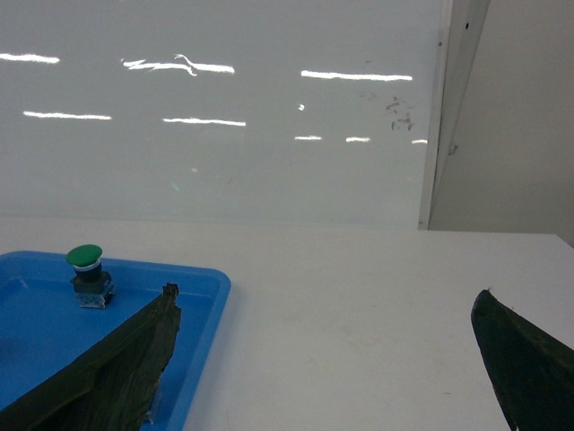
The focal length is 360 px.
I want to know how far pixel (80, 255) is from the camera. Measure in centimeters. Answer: 41.9 centimeters or so.
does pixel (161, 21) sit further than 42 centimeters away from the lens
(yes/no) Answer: Yes.
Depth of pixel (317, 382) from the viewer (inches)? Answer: That's 15.1 inches.
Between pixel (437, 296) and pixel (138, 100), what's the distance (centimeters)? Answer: Around 57.0 centimeters, point to point.
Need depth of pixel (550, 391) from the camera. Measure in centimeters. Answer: Somewhere near 7.5 centimeters.
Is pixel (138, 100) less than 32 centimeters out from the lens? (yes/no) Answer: No.
